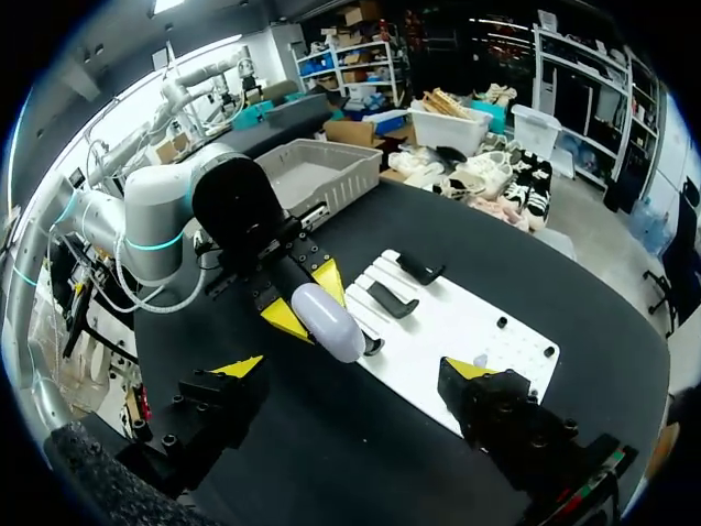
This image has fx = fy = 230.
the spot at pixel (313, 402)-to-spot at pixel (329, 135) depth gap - 51.0 in
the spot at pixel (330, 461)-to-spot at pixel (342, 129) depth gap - 49.7 in
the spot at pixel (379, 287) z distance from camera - 11.1 in
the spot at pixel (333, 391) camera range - 9.5 in
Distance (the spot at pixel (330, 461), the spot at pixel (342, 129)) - 67.6 in
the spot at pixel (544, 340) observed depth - 8.1 in
